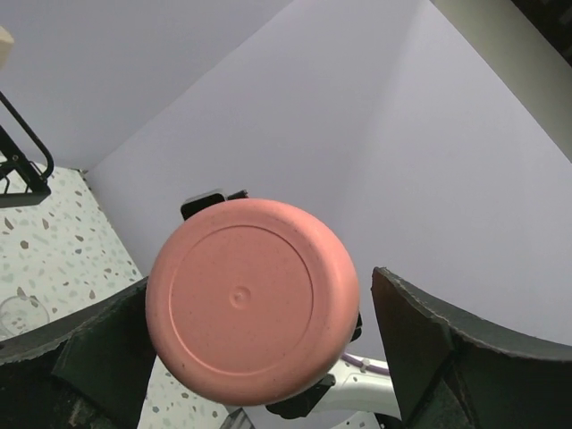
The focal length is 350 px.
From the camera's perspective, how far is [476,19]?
83.75 inches

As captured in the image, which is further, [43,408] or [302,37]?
[302,37]

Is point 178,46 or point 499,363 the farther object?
point 178,46

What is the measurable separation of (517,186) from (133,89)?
86.5 centimetres

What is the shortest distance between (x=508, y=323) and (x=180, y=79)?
0.928m

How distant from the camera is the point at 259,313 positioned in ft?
0.331

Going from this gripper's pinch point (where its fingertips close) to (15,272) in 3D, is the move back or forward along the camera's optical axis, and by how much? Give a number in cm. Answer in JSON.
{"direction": "forward", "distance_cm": 40.9}

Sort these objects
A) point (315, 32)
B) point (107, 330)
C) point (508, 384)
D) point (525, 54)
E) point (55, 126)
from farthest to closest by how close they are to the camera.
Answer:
1. point (525, 54)
2. point (315, 32)
3. point (55, 126)
4. point (107, 330)
5. point (508, 384)

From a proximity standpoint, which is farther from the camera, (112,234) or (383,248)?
(112,234)

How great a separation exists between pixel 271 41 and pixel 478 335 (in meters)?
0.911

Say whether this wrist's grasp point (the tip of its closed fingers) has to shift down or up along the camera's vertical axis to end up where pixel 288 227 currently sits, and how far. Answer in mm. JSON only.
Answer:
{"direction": "up", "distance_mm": 21}

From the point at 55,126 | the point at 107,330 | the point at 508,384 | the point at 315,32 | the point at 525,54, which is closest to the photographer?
the point at 508,384

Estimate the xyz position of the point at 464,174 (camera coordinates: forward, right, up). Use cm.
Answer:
(74.9, 37.3, 9.2)

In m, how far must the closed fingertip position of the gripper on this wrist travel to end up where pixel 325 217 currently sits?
0.671

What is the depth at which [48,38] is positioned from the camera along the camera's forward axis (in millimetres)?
568

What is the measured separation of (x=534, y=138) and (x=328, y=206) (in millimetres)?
455

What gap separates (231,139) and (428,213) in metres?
0.499

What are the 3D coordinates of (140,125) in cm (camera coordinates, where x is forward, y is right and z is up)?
(90.8, -39.6, 24.0)

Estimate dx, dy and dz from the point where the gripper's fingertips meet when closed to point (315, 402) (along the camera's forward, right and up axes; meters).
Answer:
(0.219, 0.033, -0.172)

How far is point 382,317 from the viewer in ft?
0.430

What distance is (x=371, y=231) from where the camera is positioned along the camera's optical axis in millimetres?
789

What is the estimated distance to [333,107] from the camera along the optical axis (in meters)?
0.818

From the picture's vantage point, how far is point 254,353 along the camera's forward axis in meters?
0.098

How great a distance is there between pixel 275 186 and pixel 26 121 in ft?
1.718

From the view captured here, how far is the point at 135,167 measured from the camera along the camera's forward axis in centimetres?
92.2

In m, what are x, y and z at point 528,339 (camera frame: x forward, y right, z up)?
(0.076, 0.052, -0.027)

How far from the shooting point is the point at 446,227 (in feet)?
2.475
